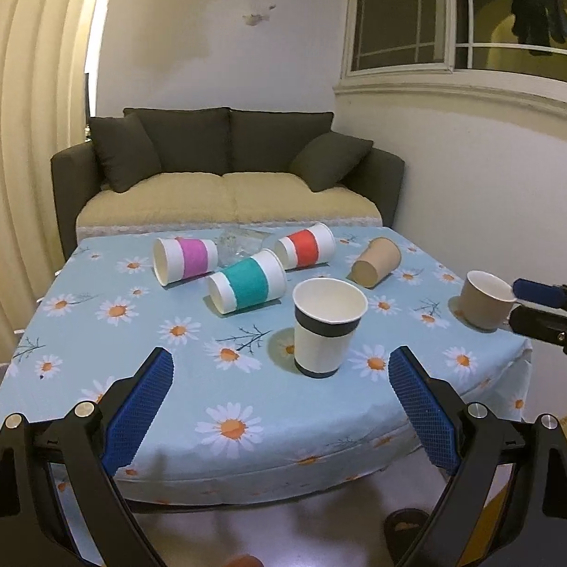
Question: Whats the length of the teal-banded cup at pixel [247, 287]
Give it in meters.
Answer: 0.102 meters

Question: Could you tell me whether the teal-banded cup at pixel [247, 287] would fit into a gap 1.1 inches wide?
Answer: no

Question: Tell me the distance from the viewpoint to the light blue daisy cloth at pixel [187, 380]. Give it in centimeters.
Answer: 27.2 centimeters

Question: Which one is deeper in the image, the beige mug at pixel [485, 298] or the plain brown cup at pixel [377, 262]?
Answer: the plain brown cup

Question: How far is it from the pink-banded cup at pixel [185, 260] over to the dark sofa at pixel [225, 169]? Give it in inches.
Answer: 41.7 inches

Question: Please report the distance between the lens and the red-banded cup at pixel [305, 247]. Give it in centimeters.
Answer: 47.9 centimeters

